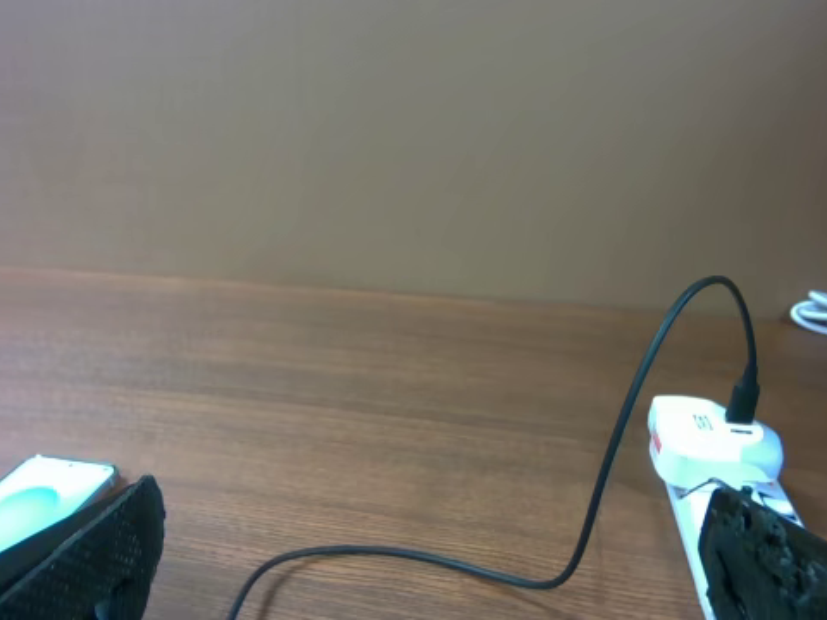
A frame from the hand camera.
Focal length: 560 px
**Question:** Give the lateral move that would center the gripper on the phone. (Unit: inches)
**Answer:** left by 9.5 inches

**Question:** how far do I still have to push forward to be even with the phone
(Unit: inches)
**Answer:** 7.7 inches

